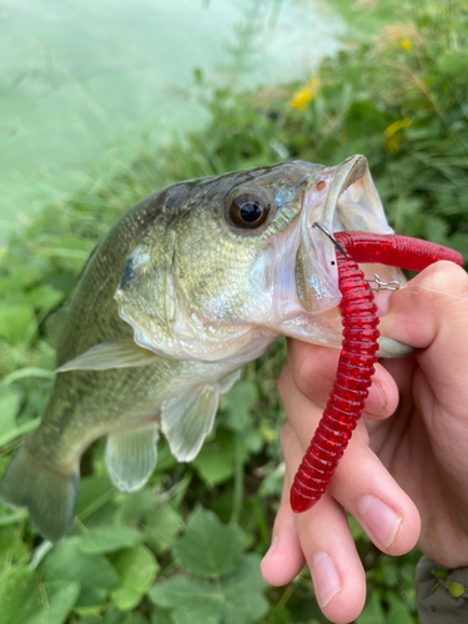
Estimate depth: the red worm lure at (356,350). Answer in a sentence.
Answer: The camera's distance to the red worm lure at (356,350) comes out to 5.1 in.
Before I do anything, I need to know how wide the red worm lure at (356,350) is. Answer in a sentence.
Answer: For the red worm lure at (356,350), the width is 0.4 in.
